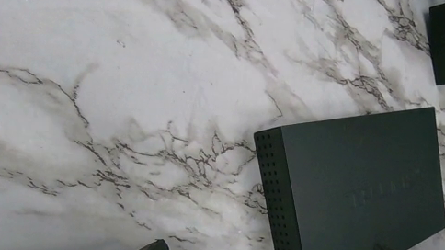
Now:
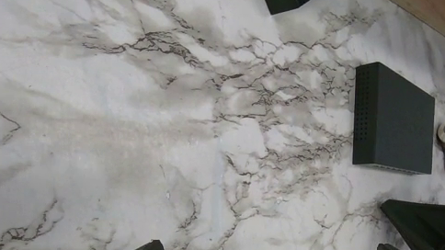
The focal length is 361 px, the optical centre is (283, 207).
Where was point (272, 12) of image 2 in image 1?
[437, 83]
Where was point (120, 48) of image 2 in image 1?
[345, 81]
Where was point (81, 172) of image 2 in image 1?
hidden
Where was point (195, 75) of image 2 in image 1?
hidden
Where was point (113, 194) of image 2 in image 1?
hidden
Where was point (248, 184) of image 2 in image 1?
hidden
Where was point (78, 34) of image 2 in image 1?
[325, 65]
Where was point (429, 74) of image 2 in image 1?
out of view
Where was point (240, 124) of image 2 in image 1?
hidden
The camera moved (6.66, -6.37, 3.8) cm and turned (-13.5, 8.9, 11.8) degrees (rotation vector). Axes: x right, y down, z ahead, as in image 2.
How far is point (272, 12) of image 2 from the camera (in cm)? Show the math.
In image 1: (437, 83)
Lens distortion: small
With the camera's turn undone = (437, 83) rotated by (13.5, -8.9, -11.8) degrees = (350, -40)
Disparity in x = 350 − 272 = 78 px
Pixels from centre = 350 − 283 = 67 px
Depth = (focal length × move right − pixels from centre × move ahead) ÷ disparity = (361 × 6.66 − 67 × 3.8) ÷ 78 = (2404.26 − 254.6) ÷ 78 = 2149.66 ÷ 78 = 27.6 cm
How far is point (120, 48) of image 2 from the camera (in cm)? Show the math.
In image 1: (345, 81)
Lens distortion: small
With the camera's turn undone = (345, 81) rotated by (13.5, -8.9, -11.8) degrees = (253, -29)
Disparity in x = 253 − 120 = 133 px
Pixels from centre = 253 − 283 = -30 px
Depth = (focal length × move right − pixels from centre × move ahead) ÷ disparity = (361 × 6.66 − (-30) × 3.8) ÷ 133 = (2404.26 − (-114)) ÷ 133 = 2518.26 ÷ 133 = 18.9 cm
